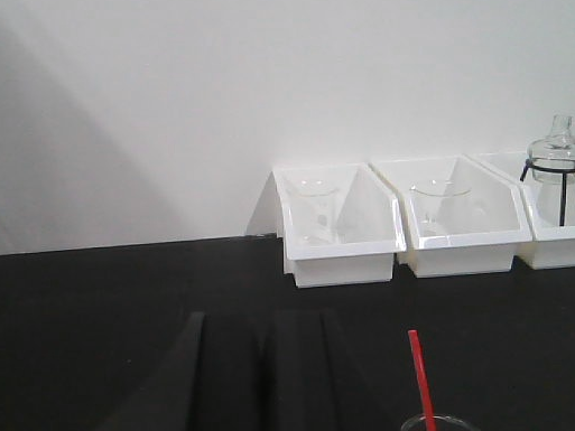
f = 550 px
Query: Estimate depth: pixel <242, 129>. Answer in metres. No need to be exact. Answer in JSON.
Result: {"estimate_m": 0.87}
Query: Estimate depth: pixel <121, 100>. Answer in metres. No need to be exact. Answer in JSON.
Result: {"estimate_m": 0.83}
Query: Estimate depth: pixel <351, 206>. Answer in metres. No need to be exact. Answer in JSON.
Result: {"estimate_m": 0.86}
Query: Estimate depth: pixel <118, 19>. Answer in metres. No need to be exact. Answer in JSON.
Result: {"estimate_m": 0.79}
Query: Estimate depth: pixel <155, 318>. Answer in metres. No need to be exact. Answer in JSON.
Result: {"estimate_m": 0.68}
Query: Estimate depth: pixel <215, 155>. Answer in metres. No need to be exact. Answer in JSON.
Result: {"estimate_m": 0.87}
